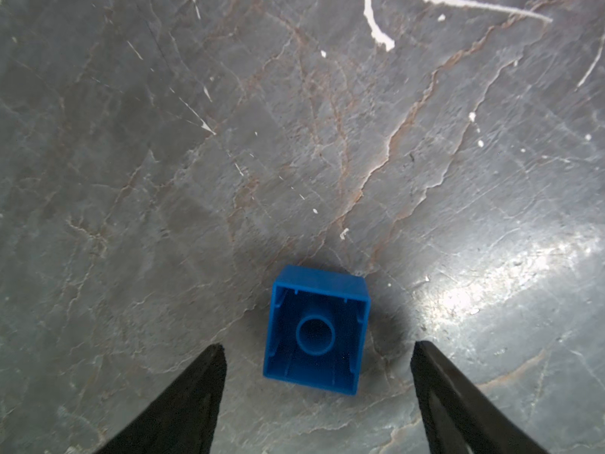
From this vantage point, how far off is the blue brick at (x=316, y=330) (millimeters)?
=> Roughly 91 mm.
What side-to-side motion aligns the claw with the blue brick at (x=316, y=330) (millimeters)?
=> It comes to 1 mm to the left.
Up-down offset from the TCP line to the blue brick at (x=316, y=330), per the wrist camera (millimeters)?
=> Should be 13 mm up.
